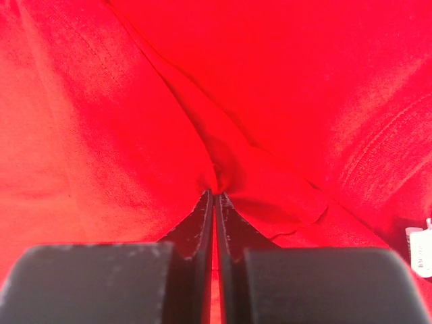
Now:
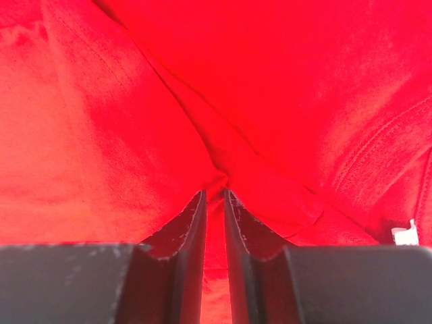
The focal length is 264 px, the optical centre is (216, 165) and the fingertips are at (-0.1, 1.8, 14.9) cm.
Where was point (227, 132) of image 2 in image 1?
[224, 123]
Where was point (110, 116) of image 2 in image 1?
[96, 104]
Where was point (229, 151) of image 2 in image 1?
[226, 144]
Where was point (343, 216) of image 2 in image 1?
[350, 214]
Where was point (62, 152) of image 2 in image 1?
[45, 143]
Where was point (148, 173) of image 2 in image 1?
[139, 168]
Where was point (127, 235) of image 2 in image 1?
[118, 233]
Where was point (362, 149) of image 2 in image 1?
[374, 139]
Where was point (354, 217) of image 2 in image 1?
[361, 215]
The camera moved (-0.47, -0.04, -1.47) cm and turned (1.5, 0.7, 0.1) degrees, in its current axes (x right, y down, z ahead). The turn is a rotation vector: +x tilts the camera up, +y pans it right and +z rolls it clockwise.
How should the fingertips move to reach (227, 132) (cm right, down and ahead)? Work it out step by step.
In image 1: (224, 123)
Lens distortion: small
Corrected for the turn = (224, 123) rotated by (-1.5, -0.7, -0.1) degrees = (221, 130)
Parallax in x = 221 - 227 = -6 px, too small to triangulate
Depth by eye ~ 14.6 cm
Right of the camera = (x - centre x) * depth / focal length = (227 - 216) * 14.6 / 264 = 0.6 cm
Down from the camera = (y - centre y) * depth / focal length = (132 - 165) * 14.6 / 264 = -1.8 cm
Offset = (right, down, depth) - fingertips = (0.6, -1.8, 14.6) - (-0.1, 1.8, 14.9) = (0.7, -3.6, -0.3) cm
If I closed now, would that point be between the fingertips? no
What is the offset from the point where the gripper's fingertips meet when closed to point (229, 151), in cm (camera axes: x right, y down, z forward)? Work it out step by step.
In image 1: (226, 144)
Lens distortion: small
Corrected for the turn = (226, 144) rotated by (-1.5, -0.7, -0.1) degrees = (223, 151)
Parallax in x = 223 - 229 = -6 px, too small to triangulate
Depth by eye ~ 15.0 cm
Right of the camera = (x - centre x) * depth / focal length = (229 - 216) * 15.0 / 264 = 0.7 cm
Down from the camera = (y - centre y) * depth / focal length = (151 - 165) * 15.0 / 264 = -0.8 cm
Offset = (right, down, depth) - fingertips = (0.7, -0.8, 15.0) - (-0.1, 1.8, 14.9) = (0.8, -2.6, 0.1) cm
If I closed now, would that point be between the fingertips? no
